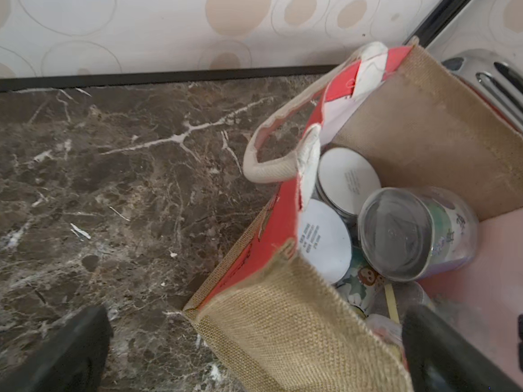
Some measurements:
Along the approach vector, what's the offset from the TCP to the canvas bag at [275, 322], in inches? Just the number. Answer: 2.4
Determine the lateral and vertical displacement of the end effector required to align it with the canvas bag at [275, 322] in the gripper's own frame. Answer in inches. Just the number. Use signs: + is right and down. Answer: (0.5, 3.4)
